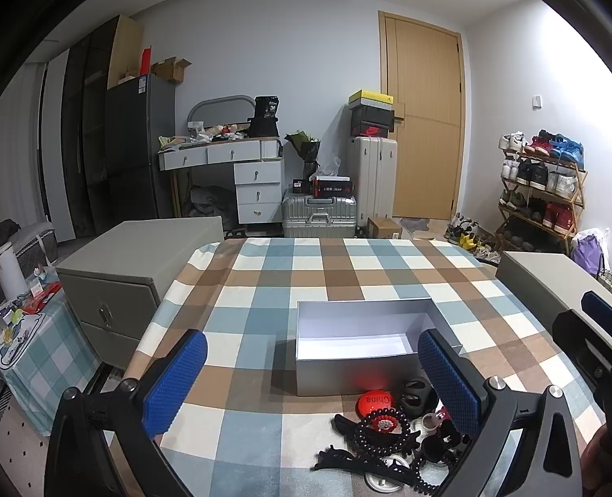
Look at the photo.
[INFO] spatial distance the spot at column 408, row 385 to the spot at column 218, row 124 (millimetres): 2206
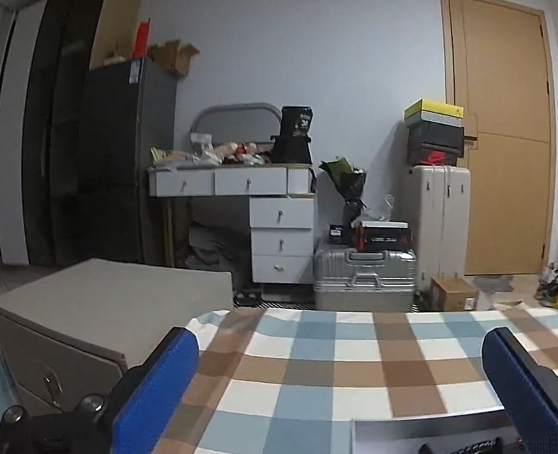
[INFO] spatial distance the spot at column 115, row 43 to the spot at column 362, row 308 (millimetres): 2469
